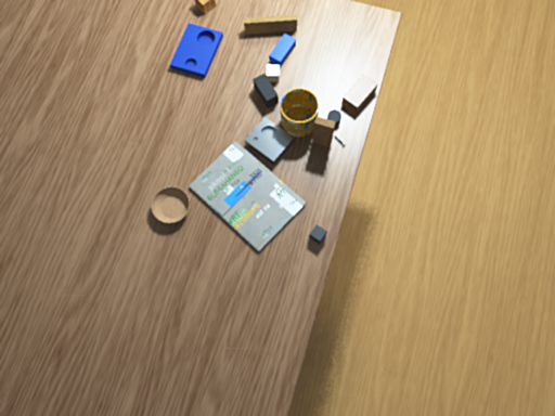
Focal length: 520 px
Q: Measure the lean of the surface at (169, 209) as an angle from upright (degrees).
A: 90
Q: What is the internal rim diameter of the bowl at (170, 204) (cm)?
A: 8.1
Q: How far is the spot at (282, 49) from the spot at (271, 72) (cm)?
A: 6.9
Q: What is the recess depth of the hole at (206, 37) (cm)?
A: 1.6
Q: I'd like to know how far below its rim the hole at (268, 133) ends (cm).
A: 0.8
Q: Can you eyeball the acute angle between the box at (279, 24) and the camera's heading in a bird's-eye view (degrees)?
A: 90
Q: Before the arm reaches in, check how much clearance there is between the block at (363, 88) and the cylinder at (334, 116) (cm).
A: 2.9
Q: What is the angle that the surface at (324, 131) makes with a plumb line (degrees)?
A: 1
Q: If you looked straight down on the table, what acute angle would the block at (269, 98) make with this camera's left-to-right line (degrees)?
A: 59
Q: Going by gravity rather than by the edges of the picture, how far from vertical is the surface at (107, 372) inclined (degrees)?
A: 90
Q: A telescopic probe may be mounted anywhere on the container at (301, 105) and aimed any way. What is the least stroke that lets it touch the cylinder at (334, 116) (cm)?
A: 2.4
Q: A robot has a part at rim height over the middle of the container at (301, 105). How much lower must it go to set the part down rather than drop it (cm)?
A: 7.4
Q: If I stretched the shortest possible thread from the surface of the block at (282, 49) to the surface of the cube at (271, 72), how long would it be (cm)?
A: 1.1
